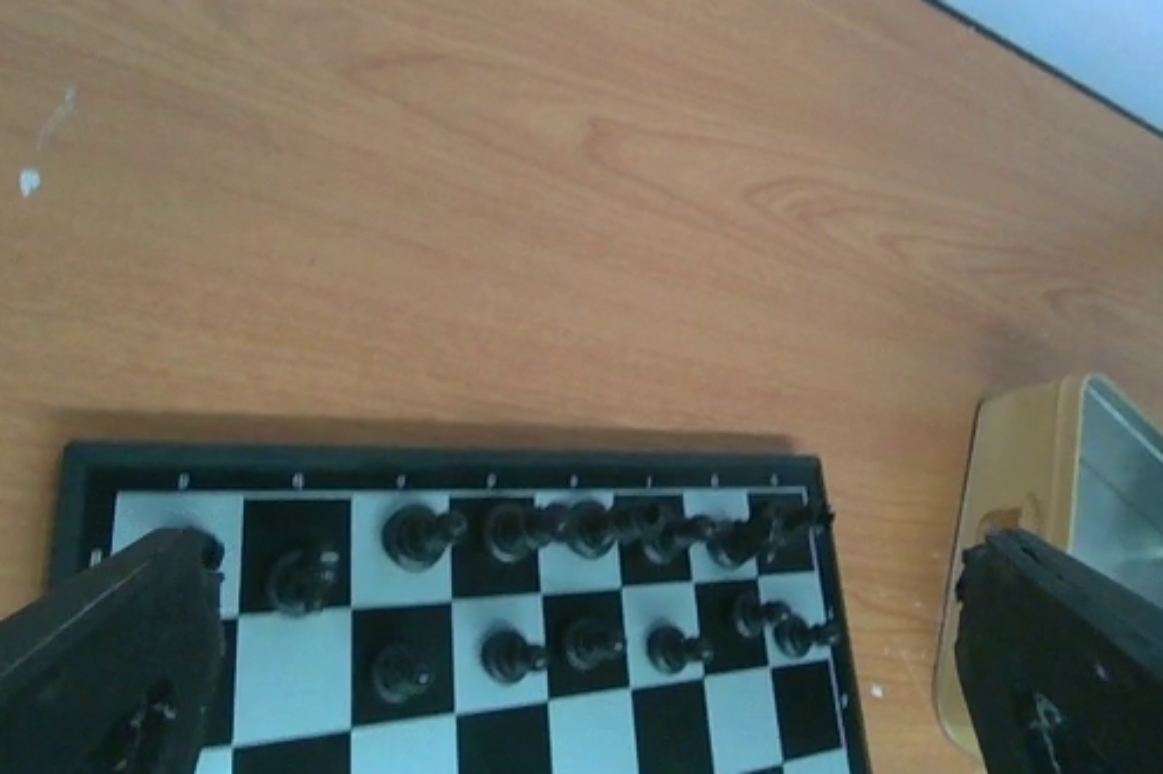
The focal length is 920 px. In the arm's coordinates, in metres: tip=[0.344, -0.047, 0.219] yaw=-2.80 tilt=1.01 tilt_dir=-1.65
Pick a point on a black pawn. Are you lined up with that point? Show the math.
Black pawn: pixel (508, 655)
Where the gripper would land if it went straight down: (186, 656)
Offset right in the image ~ 0.089 m
Offset up in the image ~ 0.001 m
Image right, in the arm's axes = (cos(yaw), sin(yaw)) = (cos(-2.80), sin(-2.80)) = (-0.942, -0.335)
Image up, in the arm's axes = (-sin(yaw), cos(yaw)) = (0.335, -0.942)
Move = offset right * image right + offset up * image up = 0.089 * (-0.942, -0.335) + 0.001 * (0.335, -0.942) = (-0.084, -0.031) m
New position = tip + move = (0.344, -0.047) + (-0.084, -0.031) = (0.260, -0.078) m
Distance to move = sqrt((-0.084)**2 + (-0.031)**2) = 0.090 m
Lined up (within 0.02 m)? 0.090 >= 0.02, so no
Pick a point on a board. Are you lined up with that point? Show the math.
Board: pixel (754, 730)
Where the gripper would land if it went straight down: (186, 656)
Offset right in the image ~ 0.192 m
Offset up in the image ~ -0.021 m
Image right, in the arm's axes = (cos(yaw), sin(yaw)) = (cos(-2.80), sin(-2.80)) = (-0.942, -0.335)
Image up, in the arm's axes = (-sin(yaw), cos(yaw)) = (0.335, -0.942)
Move = offset right * image right + offset up * image up = 0.192 * (-0.942, -0.335) + (-0.021) * (0.335, -0.942) = (-0.188, -0.045) m
New position = tip + move = (0.344, -0.047) + (-0.188, -0.045) = (0.156, -0.092) m
Distance to move = sqrt((-0.188)**2 + (-0.045)**2) = 0.193 m
Lined up (within 0.02 m)? 0.193 >= 0.02, so no
